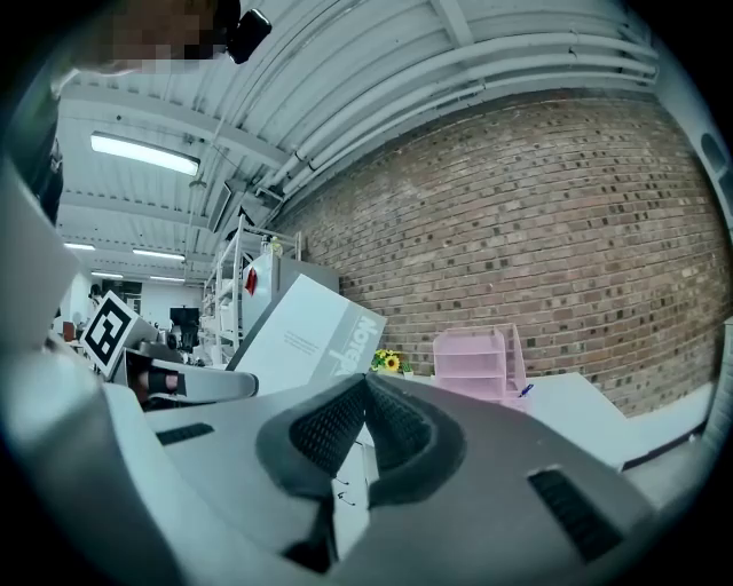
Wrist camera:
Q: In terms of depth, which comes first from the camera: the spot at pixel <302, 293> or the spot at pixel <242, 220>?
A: the spot at pixel <302, 293>
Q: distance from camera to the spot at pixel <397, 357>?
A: ~1032 millimeters
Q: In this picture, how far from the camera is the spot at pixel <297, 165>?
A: ~1394 millimeters
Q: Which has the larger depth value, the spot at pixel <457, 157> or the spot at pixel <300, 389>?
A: the spot at pixel <457, 157>
